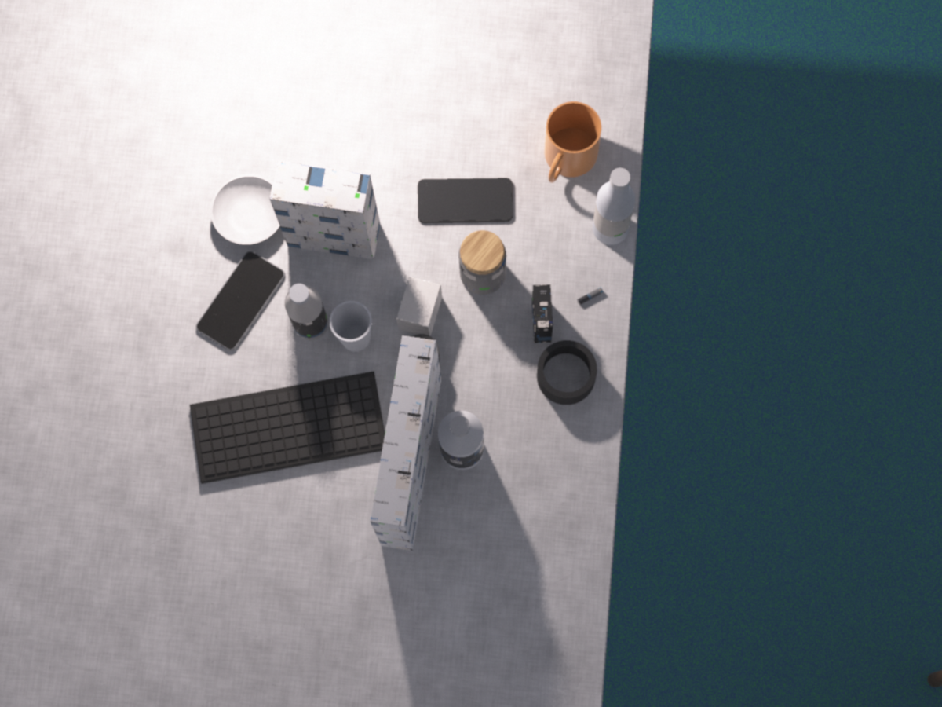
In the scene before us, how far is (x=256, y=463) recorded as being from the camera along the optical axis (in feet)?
8.71

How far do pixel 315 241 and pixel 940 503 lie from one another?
139.3 cm

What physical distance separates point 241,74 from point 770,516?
52.61 inches

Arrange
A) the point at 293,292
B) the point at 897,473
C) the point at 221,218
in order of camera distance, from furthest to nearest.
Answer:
the point at 897,473
the point at 221,218
the point at 293,292

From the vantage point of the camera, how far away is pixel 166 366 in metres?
2.71

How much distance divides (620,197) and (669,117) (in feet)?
3.22

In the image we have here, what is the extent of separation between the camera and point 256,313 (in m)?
2.73

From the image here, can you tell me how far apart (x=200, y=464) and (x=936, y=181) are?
169.6cm

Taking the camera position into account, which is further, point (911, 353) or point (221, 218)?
point (911, 353)

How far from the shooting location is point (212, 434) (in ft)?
8.75

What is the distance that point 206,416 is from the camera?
2678mm

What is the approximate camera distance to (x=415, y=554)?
2.63 meters

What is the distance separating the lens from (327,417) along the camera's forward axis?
2672 mm

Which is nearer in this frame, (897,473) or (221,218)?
(221,218)

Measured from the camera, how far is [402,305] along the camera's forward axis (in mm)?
2666

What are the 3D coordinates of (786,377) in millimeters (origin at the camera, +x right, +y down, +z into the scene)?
(635, 48, 3361)

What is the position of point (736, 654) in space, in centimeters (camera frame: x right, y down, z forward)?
(51.1, 57.9, 322.0)
